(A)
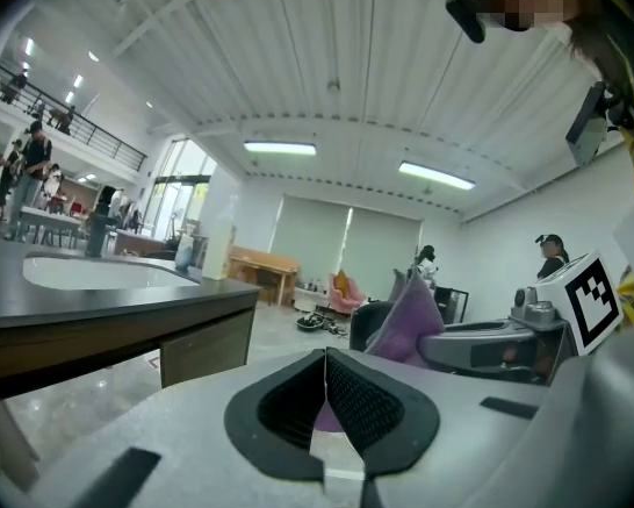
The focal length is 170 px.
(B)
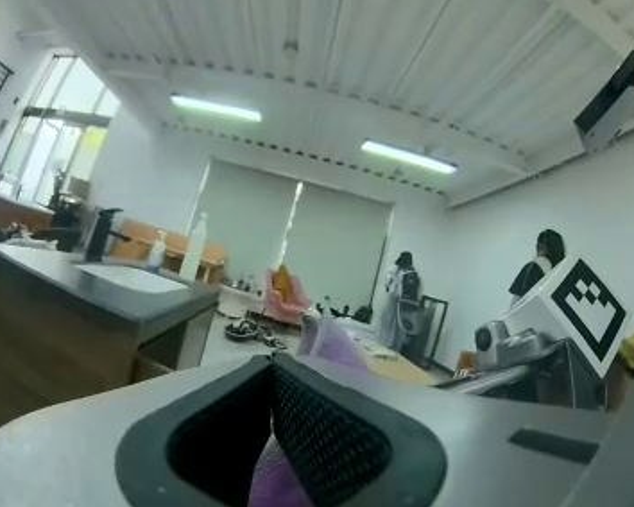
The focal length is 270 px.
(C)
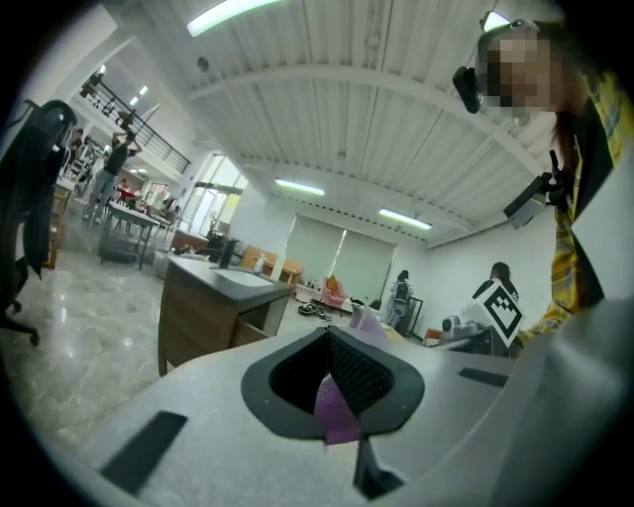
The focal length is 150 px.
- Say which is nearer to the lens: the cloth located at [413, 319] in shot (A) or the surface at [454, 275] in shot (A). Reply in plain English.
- The cloth located at [413, 319] in shot (A).
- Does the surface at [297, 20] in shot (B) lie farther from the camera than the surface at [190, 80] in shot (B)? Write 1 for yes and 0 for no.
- 0
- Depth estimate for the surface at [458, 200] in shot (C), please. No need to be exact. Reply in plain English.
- About 211 cm from the camera.
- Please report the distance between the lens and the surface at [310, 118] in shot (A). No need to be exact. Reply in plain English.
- I'd estimate 216 cm.
